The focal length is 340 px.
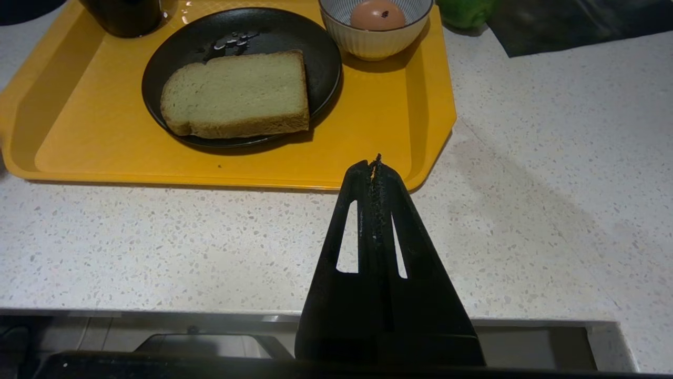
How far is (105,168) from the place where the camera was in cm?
31.6

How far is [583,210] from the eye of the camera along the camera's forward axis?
29.4 cm

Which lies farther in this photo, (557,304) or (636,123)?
(636,123)

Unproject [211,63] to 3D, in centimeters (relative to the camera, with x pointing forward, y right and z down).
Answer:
(34.4, -12.9, -13.0)

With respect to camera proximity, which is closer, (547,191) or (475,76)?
(547,191)

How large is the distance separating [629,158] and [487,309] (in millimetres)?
215

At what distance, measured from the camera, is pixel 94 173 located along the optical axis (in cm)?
31.3

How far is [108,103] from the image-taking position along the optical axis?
355 mm

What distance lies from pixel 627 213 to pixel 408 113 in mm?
213

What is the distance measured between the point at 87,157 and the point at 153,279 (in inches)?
5.94

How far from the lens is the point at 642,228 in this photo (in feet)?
0.932

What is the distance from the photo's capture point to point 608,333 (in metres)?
0.253

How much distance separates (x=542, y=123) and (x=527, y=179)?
7.5 cm

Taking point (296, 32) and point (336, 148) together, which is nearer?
point (336, 148)

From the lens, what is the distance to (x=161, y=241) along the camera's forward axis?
0.281m

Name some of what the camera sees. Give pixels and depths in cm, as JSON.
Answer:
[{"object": "egg", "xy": [378, 15], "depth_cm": 34.8}]

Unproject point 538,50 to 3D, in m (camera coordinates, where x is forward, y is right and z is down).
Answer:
(0.394, 0.237, -0.165)

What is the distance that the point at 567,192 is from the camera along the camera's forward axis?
30.2cm
